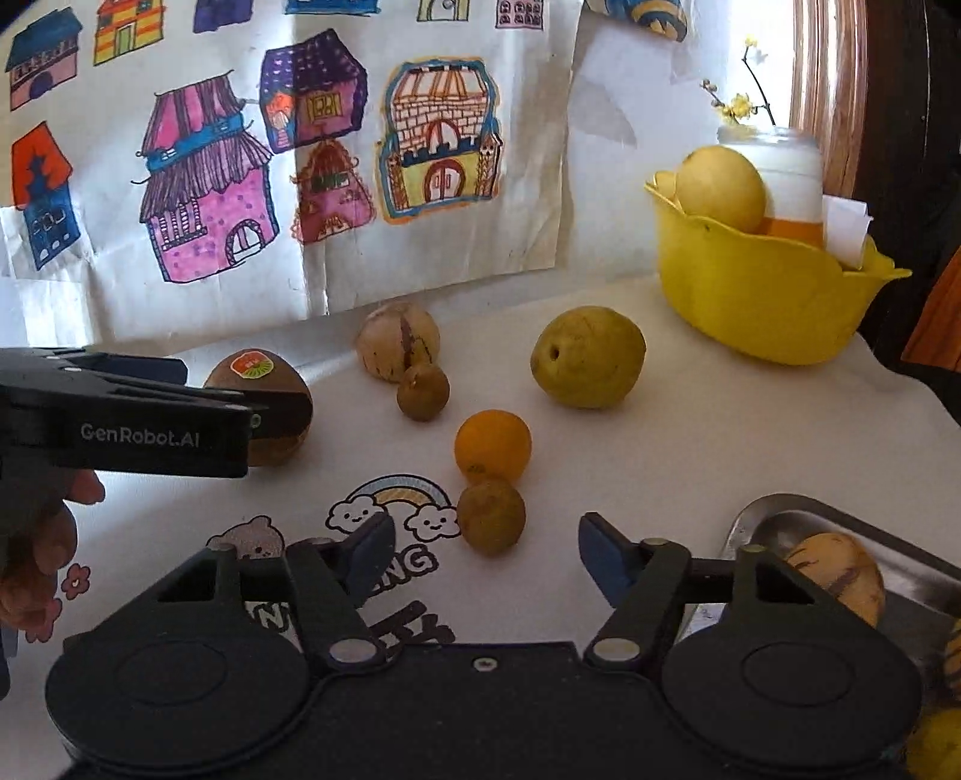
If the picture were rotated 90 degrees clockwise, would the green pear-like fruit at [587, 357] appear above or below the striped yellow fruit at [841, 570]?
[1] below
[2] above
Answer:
[2] above
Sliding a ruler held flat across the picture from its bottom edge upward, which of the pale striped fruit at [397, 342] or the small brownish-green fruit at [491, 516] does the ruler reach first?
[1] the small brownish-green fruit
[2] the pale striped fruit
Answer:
[1] the small brownish-green fruit
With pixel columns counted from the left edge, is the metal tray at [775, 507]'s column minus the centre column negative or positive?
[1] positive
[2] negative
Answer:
[1] positive
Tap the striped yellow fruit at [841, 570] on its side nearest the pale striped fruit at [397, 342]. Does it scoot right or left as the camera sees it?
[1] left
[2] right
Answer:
[2] right
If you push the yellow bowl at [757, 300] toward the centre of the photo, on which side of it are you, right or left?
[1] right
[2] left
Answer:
[1] right
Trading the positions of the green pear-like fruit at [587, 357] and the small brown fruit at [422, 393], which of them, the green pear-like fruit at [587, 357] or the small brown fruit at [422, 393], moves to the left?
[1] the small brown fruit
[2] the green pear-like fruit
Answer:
[2] the green pear-like fruit
